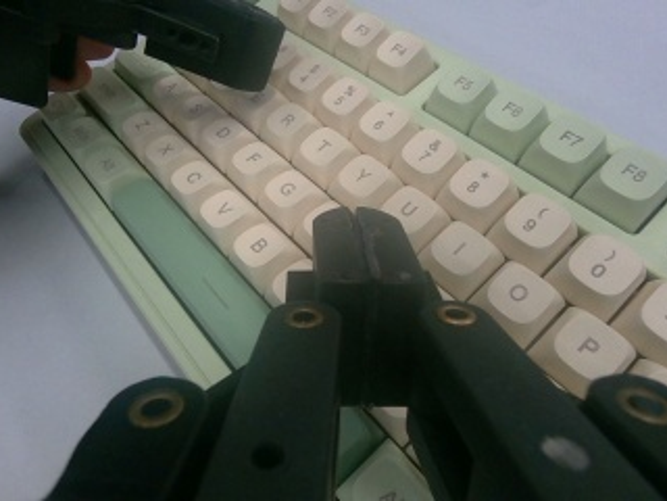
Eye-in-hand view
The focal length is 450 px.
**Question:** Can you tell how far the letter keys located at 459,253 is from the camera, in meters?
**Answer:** 0.122

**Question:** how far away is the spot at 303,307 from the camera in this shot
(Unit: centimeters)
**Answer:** 7.2

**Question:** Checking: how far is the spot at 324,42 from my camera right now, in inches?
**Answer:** 7.0

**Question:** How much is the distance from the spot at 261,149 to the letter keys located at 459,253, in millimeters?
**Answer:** 74

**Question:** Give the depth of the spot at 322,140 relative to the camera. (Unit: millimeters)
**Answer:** 149

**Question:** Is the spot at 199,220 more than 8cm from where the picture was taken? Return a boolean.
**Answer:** True

